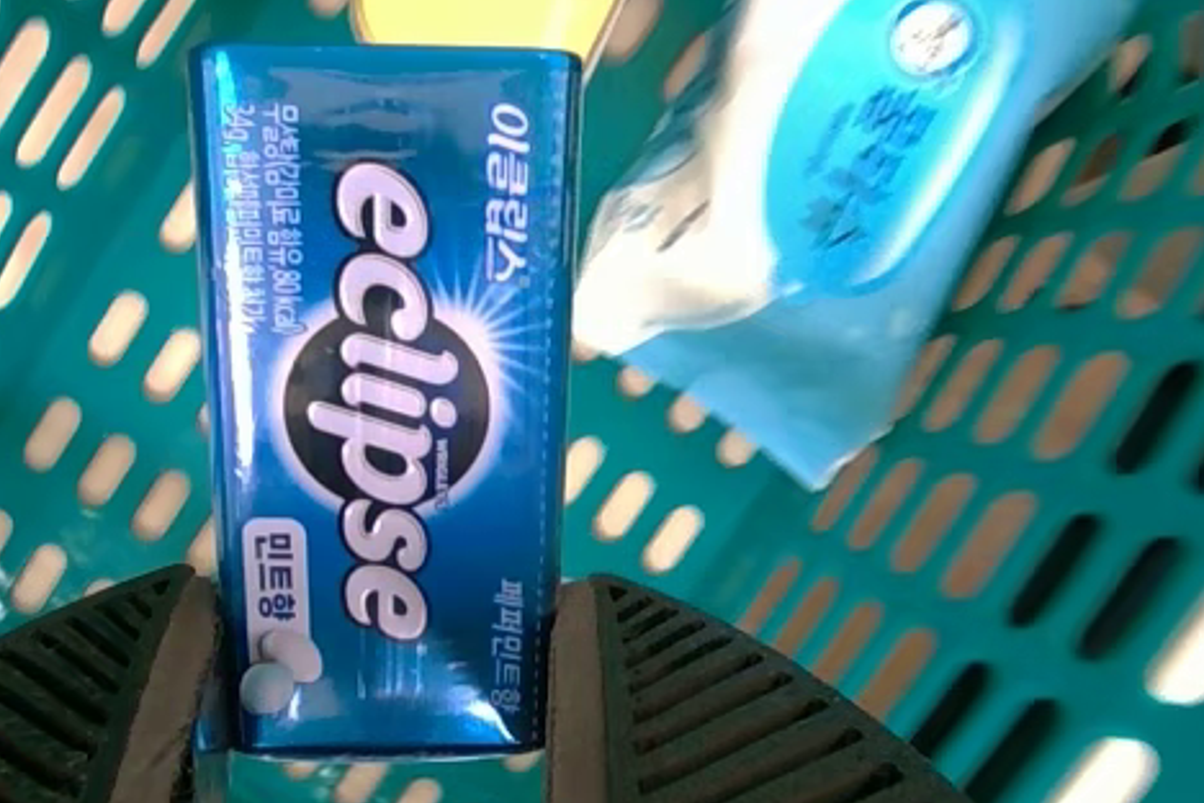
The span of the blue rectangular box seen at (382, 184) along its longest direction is 7.8 centimetres.
